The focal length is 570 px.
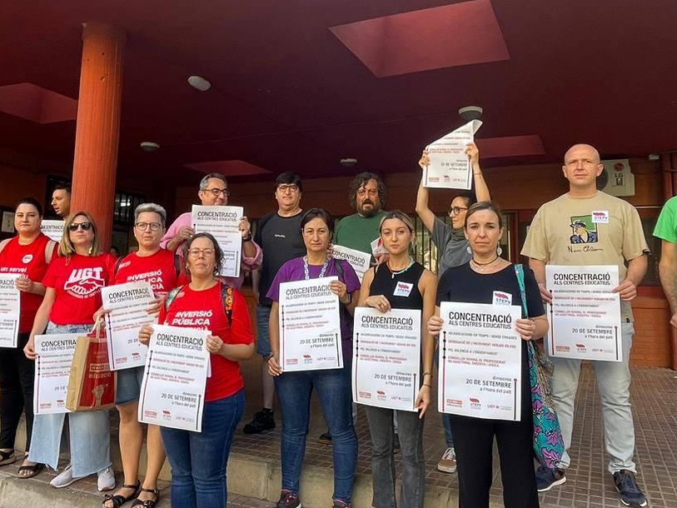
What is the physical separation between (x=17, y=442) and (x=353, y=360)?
3.16 metres

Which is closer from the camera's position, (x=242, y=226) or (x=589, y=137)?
(x=242, y=226)

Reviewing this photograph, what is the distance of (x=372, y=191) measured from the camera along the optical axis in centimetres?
377

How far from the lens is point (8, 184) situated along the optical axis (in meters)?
9.69

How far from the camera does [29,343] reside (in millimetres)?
3805

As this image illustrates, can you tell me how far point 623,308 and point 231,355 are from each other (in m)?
2.26

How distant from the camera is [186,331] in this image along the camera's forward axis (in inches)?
122

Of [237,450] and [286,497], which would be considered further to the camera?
[237,450]

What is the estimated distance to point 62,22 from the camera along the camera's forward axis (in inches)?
190

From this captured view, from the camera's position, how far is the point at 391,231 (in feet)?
10.2

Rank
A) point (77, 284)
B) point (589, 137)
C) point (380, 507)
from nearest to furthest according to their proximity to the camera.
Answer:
point (380, 507)
point (77, 284)
point (589, 137)

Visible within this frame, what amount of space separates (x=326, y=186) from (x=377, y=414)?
8.83 meters

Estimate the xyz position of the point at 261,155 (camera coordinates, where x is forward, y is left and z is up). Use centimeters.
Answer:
(969, 133, 172)

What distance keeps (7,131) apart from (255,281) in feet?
20.8

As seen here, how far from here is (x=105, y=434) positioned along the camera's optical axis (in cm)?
391

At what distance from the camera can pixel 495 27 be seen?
535 centimetres

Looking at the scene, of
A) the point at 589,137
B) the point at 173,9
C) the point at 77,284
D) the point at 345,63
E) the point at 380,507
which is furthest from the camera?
the point at 589,137

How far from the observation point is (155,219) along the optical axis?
12.2 feet

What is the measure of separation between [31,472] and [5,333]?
99cm

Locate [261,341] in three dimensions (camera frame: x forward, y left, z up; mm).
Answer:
(4645, 633, -680)

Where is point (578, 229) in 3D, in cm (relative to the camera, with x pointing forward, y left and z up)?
(347, -142, 16)

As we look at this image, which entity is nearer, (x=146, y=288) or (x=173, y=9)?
(x=146, y=288)

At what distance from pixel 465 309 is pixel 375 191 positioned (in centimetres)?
121
